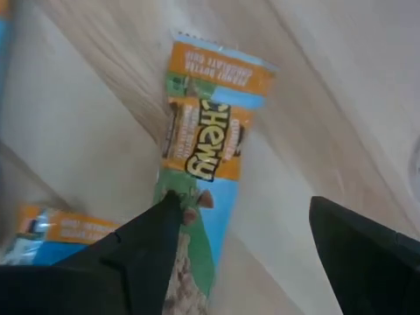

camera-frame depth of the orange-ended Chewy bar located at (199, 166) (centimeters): 10.6
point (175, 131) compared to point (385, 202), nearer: point (175, 131)
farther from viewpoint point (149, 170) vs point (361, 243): point (149, 170)
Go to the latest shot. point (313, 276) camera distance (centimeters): 14.4
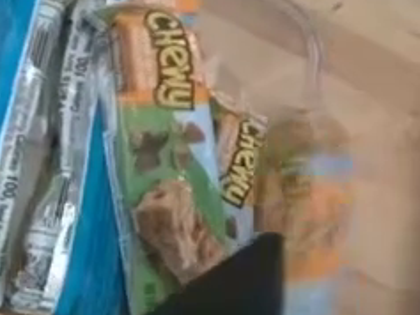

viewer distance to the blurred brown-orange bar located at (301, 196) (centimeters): 22.7
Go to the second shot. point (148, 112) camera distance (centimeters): 19.2
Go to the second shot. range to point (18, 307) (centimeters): 18.5
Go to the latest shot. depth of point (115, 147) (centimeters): 19.1
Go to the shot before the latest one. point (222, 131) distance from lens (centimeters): 10.6
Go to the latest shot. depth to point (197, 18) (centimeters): 24.4
